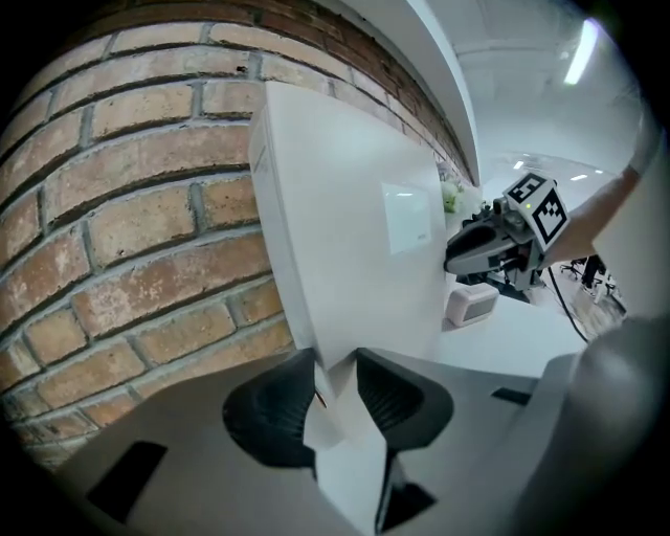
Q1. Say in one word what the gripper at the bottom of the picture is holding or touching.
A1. Box

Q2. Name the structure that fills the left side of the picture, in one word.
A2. Wall

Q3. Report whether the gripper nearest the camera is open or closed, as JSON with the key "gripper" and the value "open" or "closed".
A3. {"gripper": "open"}

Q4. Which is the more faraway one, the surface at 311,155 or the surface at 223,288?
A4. The surface at 223,288 is farther.

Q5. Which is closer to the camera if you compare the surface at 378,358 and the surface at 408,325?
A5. The surface at 378,358, I think.

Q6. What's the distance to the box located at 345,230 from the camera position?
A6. 9.9 centimeters, roughly.

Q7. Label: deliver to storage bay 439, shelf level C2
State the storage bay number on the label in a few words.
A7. Storage bay 439

